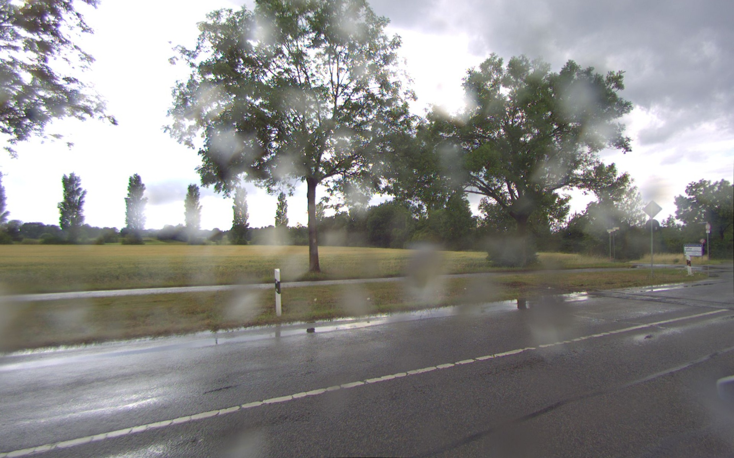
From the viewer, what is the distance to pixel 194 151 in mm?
14164

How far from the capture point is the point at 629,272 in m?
18.2

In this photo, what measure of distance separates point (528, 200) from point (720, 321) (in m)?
16.8

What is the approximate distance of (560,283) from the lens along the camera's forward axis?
1378 centimetres

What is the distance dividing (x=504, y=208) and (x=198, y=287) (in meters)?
17.9

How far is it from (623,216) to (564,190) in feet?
136

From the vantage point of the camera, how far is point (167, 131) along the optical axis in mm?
15545

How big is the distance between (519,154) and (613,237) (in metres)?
46.0

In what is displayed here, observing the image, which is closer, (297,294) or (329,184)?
(297,294)

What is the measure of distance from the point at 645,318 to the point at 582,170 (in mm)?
23113

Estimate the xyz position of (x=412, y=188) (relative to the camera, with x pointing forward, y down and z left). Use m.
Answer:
(22.86, -2.52, -2.61)

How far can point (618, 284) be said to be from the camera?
13015mm

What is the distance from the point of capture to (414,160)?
17112 mm

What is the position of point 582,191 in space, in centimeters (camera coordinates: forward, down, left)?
(2773, -287, -1567)

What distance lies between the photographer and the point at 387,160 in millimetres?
15617

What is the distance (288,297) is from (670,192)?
81.2 m

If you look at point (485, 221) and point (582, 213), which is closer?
point (582, 213)

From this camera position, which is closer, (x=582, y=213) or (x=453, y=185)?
(x=453, y=185)

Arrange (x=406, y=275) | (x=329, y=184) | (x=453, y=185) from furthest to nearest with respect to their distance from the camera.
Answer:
(x=453, y=185) → (x=329, y=184) → (x=406, y=275)

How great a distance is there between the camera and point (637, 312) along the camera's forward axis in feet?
25.2

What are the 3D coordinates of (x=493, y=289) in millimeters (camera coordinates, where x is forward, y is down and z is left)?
(11622, 1714, -3832)

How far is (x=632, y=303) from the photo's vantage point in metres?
8.76

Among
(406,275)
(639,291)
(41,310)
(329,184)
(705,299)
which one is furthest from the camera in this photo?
(329,184)
